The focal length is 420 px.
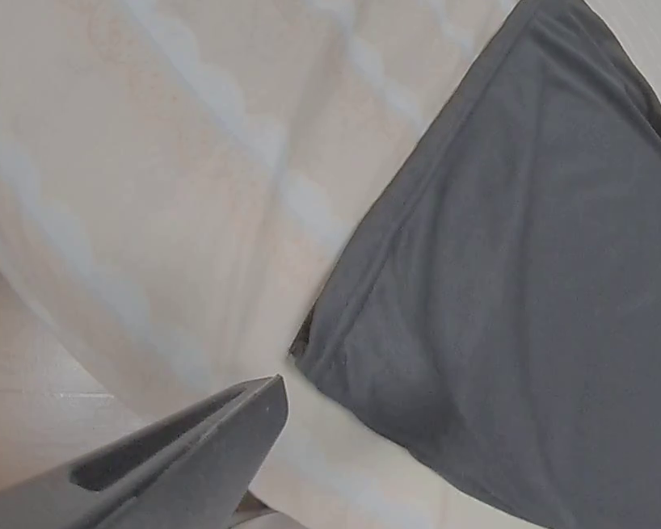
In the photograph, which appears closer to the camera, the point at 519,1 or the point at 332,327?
the point at 332,327

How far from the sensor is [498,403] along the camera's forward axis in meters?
0.187

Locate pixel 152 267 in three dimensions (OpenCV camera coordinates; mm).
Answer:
(-62, 2, 151)

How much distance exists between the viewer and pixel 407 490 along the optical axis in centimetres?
17.8

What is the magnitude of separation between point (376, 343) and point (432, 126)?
111 mm

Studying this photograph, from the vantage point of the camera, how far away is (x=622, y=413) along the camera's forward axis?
0.223 m

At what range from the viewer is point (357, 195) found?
0.182 metres

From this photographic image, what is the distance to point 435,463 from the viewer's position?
6.80 inches

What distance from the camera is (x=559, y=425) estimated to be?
0.200 metres

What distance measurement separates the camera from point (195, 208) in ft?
0.509

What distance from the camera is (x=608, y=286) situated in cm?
24.1

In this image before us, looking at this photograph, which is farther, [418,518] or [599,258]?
[599,258]

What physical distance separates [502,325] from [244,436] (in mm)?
144

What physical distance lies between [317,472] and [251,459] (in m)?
0.076

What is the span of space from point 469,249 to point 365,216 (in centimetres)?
5.5

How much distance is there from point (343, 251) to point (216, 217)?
0.050 m

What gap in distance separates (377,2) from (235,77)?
100 mm

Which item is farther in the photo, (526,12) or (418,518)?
(526,12)

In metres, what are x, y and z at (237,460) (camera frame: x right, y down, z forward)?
(-0.022, 0.042, 0.092)

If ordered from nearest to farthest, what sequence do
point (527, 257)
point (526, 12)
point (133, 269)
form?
point (133, 269) < point (527, 257) < point (526, 12)

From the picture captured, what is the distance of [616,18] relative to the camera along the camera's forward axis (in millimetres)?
377

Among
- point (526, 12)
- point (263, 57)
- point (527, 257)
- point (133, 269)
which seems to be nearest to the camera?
point (133, 269)

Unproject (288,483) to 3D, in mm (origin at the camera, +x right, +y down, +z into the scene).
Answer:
(-20, 83, 160)
